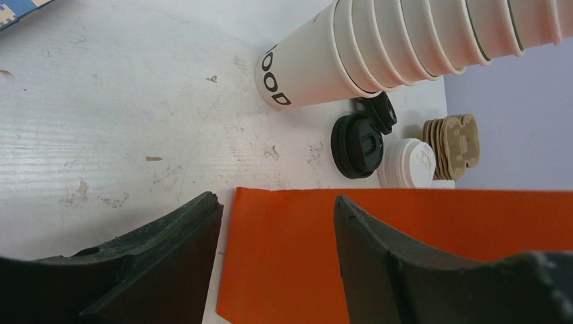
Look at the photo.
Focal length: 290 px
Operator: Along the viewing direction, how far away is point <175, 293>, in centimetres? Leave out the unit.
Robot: 9.1
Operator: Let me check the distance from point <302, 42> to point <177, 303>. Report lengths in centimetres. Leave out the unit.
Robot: 21.6
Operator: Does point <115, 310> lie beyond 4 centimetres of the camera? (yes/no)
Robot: Yes
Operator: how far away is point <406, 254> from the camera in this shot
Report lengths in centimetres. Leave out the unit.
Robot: 7.4
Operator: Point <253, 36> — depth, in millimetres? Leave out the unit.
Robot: 306
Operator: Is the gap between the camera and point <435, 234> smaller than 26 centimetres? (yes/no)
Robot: Yes
